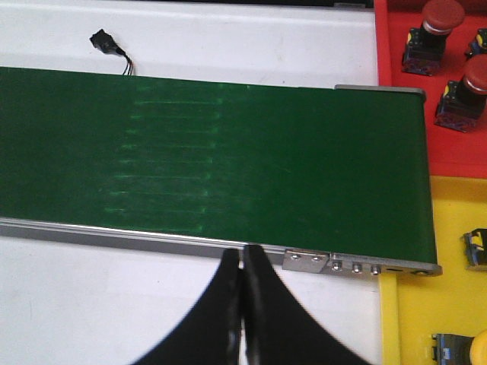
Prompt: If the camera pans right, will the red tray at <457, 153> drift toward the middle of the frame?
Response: Yes.

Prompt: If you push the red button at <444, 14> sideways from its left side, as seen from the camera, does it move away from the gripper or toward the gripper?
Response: Away from the gripper.

